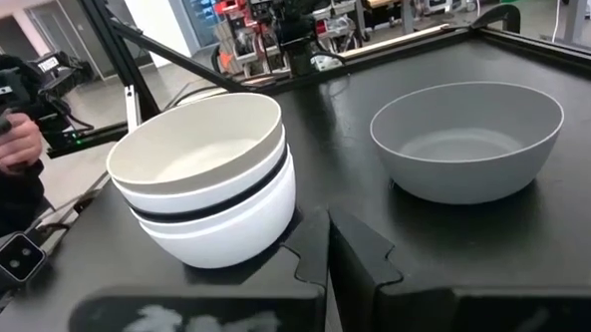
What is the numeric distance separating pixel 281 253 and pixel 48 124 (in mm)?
862

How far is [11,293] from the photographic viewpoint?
1.159 feet

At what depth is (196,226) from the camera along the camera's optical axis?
250 millimetres

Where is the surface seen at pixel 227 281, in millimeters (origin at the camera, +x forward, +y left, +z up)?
(286, 60, -102)

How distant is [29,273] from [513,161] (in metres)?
0.49

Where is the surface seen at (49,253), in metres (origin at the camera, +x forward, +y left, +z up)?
(0.399, 0.308, -0.110)

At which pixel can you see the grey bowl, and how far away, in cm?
(468, 140), 35.3 cm

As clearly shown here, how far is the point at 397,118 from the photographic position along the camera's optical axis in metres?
0.36

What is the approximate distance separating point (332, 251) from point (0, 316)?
415mm

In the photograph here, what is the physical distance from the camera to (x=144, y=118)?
70.5 centimetres

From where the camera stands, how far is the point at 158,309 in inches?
1.39

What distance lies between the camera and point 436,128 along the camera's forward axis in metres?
0.37

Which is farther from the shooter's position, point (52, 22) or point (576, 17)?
point (52, 22)

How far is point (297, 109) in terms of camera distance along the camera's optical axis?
1.901ft

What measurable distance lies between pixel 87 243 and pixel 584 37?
3449mm

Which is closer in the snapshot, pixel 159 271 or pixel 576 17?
pixel 159 271

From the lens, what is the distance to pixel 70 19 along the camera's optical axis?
410.7 cm

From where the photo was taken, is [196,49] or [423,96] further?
[196,49]
